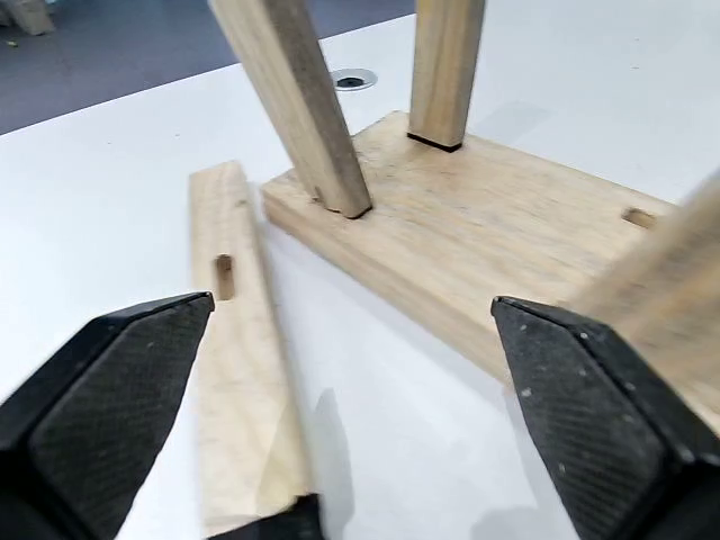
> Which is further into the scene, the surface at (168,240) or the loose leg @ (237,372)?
The surface at (168,240)
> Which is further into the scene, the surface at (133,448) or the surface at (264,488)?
The surface at (264,488)
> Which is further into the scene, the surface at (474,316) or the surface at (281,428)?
The surface at (474,316)
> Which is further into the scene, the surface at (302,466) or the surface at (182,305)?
The surface at (302,466)
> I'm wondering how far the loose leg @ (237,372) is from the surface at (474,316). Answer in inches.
3.9in
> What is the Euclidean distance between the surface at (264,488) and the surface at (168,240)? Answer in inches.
6.9in
